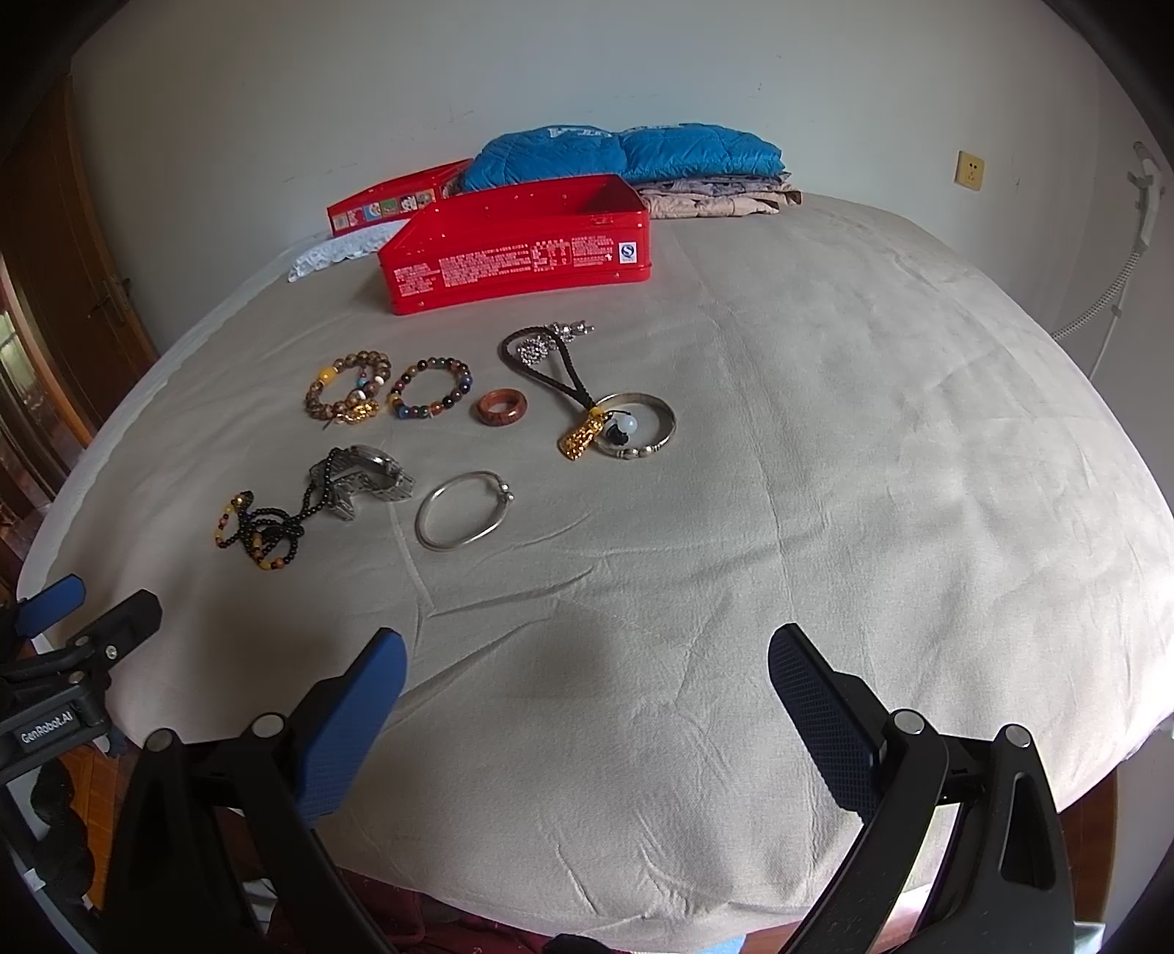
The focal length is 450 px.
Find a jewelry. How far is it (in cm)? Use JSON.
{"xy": [475, 475], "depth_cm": 22.8}
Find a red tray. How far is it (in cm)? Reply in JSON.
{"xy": [556, 233], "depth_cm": 33.4}
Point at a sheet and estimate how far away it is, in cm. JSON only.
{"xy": [890, 468], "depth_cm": 21.0}
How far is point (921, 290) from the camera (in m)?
0.366
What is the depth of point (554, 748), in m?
0.142
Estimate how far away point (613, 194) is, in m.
0.471
